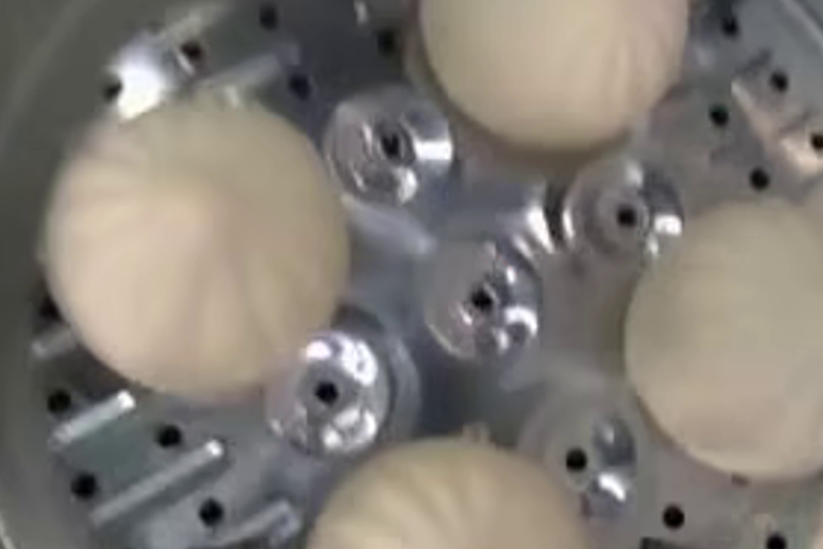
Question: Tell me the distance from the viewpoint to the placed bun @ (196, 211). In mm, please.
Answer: 228 millimeters.

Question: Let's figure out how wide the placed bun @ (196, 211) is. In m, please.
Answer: 0.074 meters.

